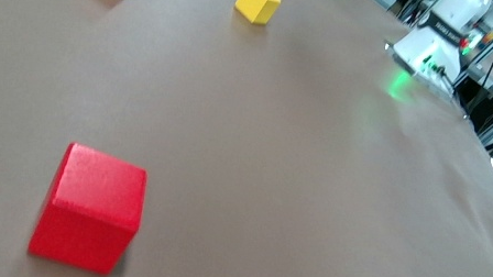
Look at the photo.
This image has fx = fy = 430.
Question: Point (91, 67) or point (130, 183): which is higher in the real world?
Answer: Point (130, 183).

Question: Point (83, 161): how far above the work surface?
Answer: Approximately 48 mm.

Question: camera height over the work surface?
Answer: Approximately 223 mm.

